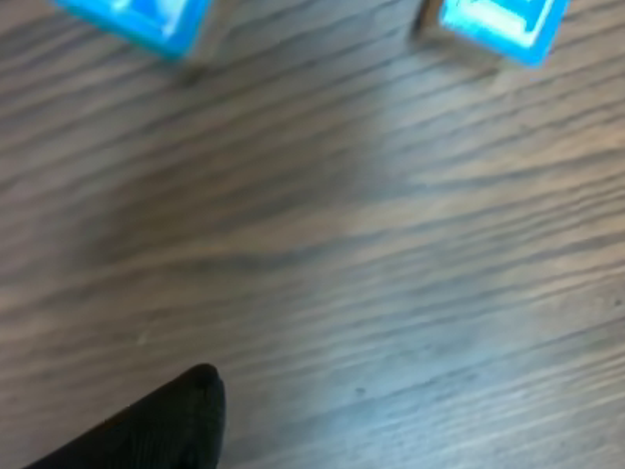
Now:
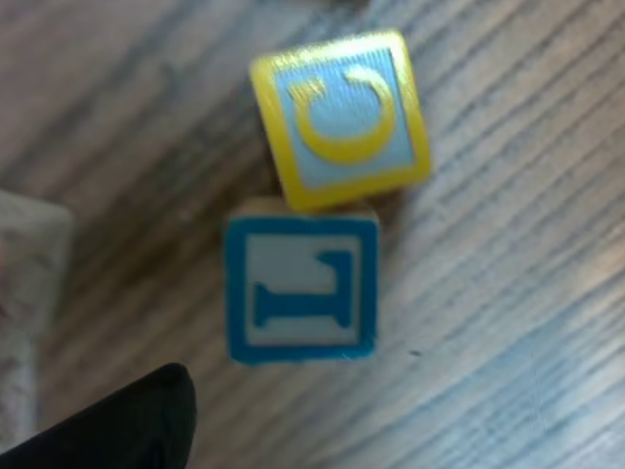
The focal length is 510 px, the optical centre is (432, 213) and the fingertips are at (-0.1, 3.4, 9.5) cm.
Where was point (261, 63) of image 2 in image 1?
out of view
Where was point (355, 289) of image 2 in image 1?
[547, 5]
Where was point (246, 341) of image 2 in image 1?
[457, 8]
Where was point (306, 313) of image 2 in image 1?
[507, 6]
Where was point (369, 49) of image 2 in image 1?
out of view
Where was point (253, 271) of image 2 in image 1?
out of view
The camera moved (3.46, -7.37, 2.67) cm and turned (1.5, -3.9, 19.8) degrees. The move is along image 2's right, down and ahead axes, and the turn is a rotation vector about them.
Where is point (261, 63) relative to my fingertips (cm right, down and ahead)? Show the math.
In image 1: out of view, so can't triangulate
Depth by eye ~ 9.4 cm
Right of the camera = (x - centre x) * depth / focal length = (261 - 432) * 9.4 / 510 = -3.2 cm
Down from the camera = (y - centre y) * depth / focal length = (63 - 213) * 9.4 / 510 = -2.8 cm
From the fingertips = (right, down, depth) - fingertips = (-3.2, -2.8, 9.4) - (-0.1, 3.4, 9.5) = (-3.1, -6.2, -0.1) cm
Between the fingers? no
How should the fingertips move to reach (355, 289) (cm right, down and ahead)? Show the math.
In image 1: (547, 5)
Lens distortion: small
With the camera's turn undone = (547, 5) rotated by (-1.5, 3.9, -19.8) degrees = (506, -15)
Parallax in y = -15 - 289 = -304 px
Pixels from centre = -15 - 213 = -228 px
Depth = (focal length * move down - pixels from centre * move ahead) / parallax = (510 * (-7.37) - (-228) * 2.67) / (-304) = (-3758.7 - (-608.76)) / (-304) = -3149.94 / (-304) = 10.4 cm
Right of the camera = (x - centre x) * depth / focal length = (355 - 432) * 10.4 / 510 = -1.6 cm
Down from the camera = (y - centre y) * depth / focal length = (289 - 213) * 10.4 / 510 = 1.5 cm
From the fingertips = (right, down, depth) - fingertips = (-1.6, 1.5, 10.4) - (-0.1, 3.4, 9.5) = (-1.5, -1.9, 0.9) cm
Between the fingers? no
